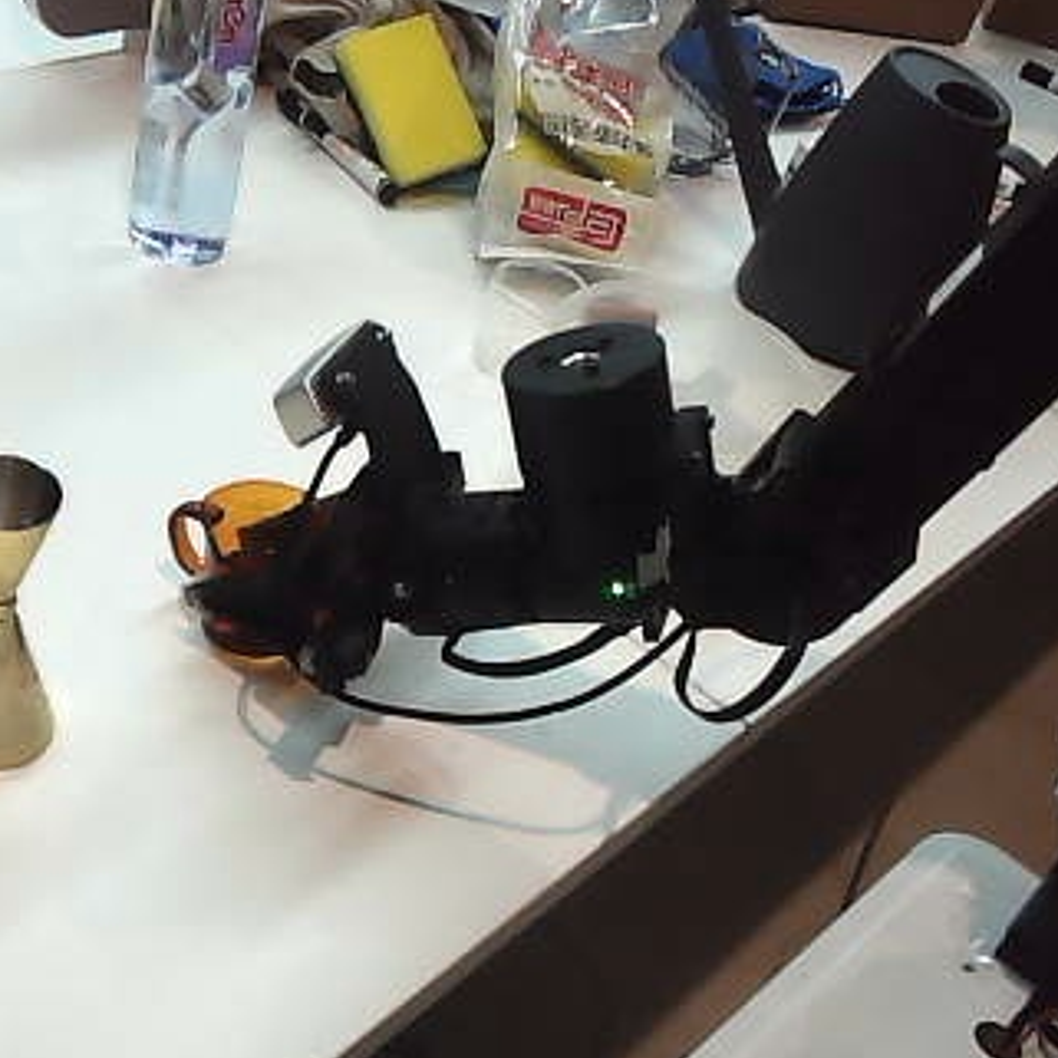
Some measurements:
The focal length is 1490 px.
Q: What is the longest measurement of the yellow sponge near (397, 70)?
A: It comes to about 10.4 centimetres.
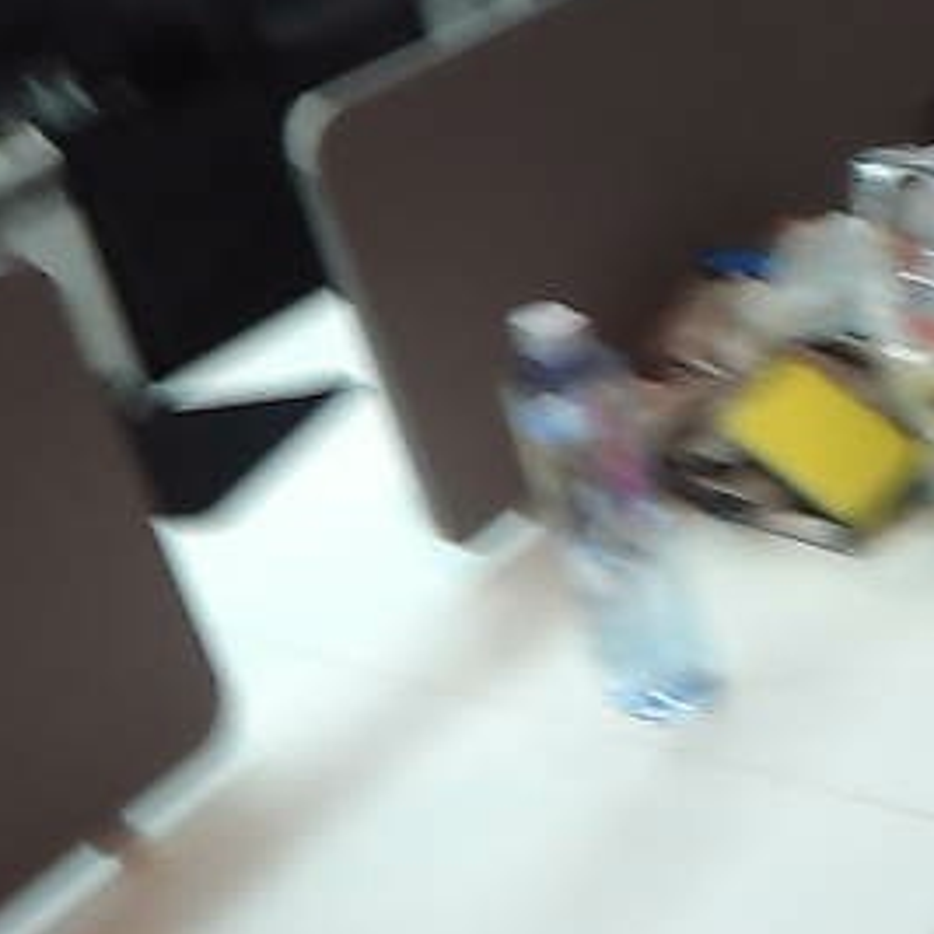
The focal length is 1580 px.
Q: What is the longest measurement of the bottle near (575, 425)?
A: It comes to about 24.3 centimetres.
